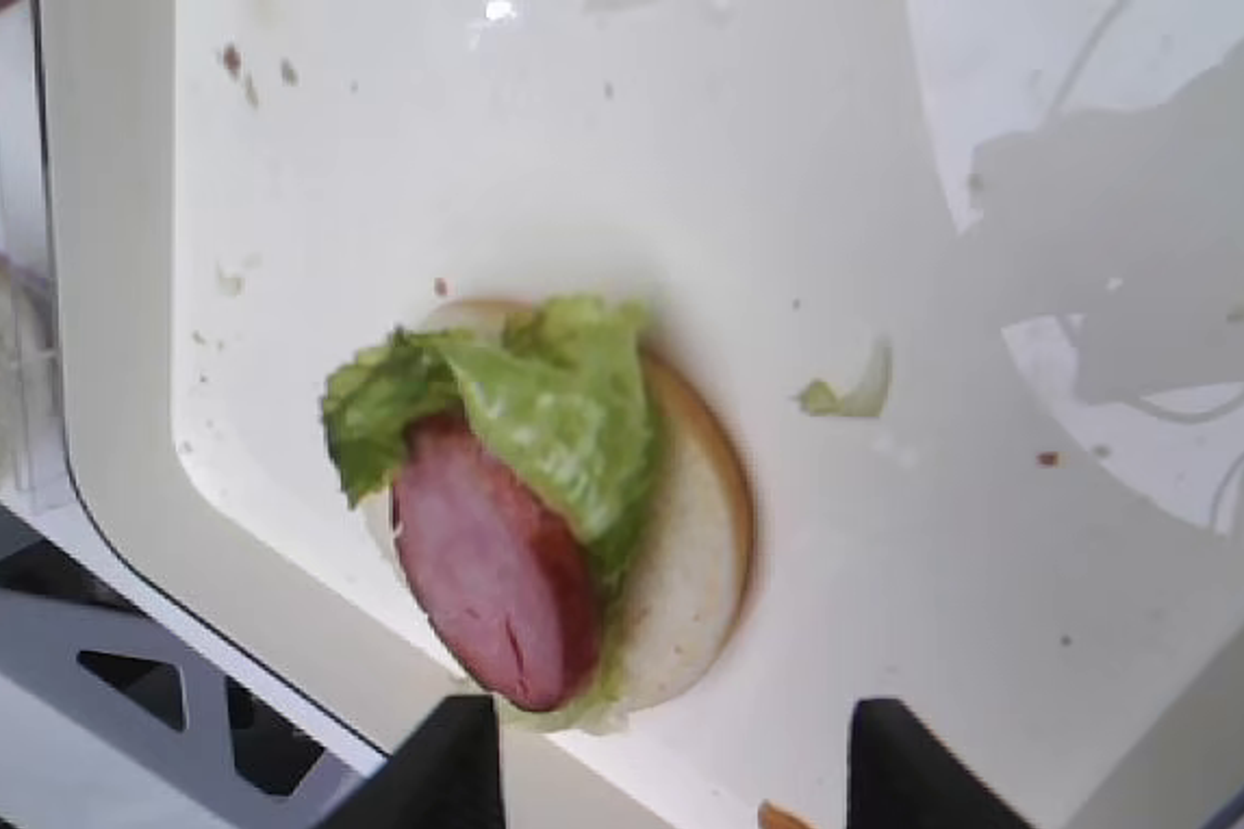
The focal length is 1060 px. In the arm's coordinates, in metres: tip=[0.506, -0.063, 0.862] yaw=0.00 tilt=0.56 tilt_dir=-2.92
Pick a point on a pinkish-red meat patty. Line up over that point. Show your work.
Pinkish-red meat patty: at (493, 565)
Where the gripper would land: (927, 486)
Offset right in the image ~ -0.065 m
Offset up in the image ~ -0.018 m
Image right, in the arm's axes = (cos(yaw), sin(yaw)) = (cos(0.00), sin(0.00)) = (1.000, 0.000)
Image up, in the arm's axes = (-sin(yaw), cos(yaw)) = (0.000, 1.000)
Move = offset right * image right + offset up * image up = -0.065 * (1.000, 0.000) + (-0.018) * (0.000, 1.000) = (-0.065, -0.018) m
Target = tip + move = (0.506, -0.063) + (-0.065, -0.018) = (0.441, -0.081) m
Length of the move = sqrt((-0.065)**2 + (-0.018)**2) = 0.067 m
Lined up already (within 0.02 m)? 0.067 >= 0.02, so no
